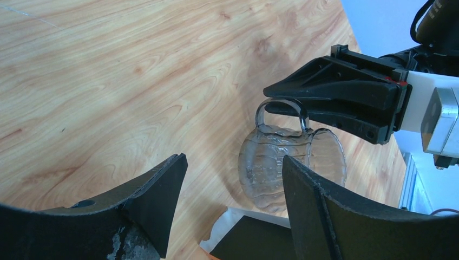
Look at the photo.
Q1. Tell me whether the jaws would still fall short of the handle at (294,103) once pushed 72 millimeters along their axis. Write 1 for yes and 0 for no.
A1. 1

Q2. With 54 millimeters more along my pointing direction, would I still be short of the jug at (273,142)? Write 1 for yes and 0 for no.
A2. 1

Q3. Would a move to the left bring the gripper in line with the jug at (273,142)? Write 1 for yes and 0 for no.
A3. 0

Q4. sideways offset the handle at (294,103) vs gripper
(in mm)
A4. 66 right

